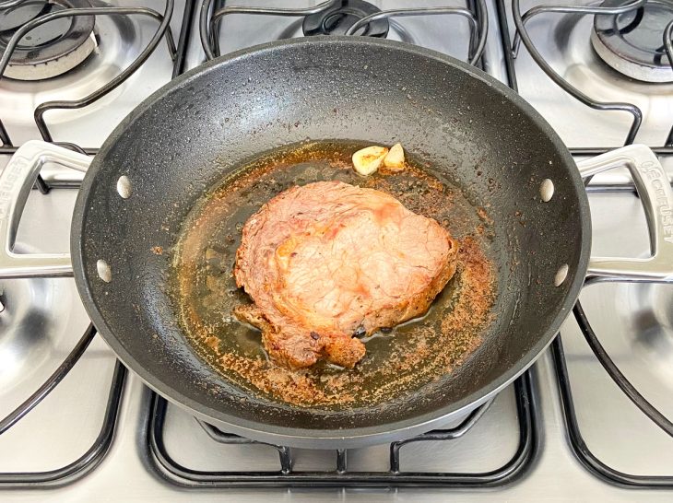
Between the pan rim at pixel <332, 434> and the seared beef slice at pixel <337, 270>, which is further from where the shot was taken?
the seared beef slice
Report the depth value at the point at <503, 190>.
68.1cm
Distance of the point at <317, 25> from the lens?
75.2cm
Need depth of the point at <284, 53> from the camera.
69.3cm
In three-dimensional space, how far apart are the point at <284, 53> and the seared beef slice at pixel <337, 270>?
17.1cm
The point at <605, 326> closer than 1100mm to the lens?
yes
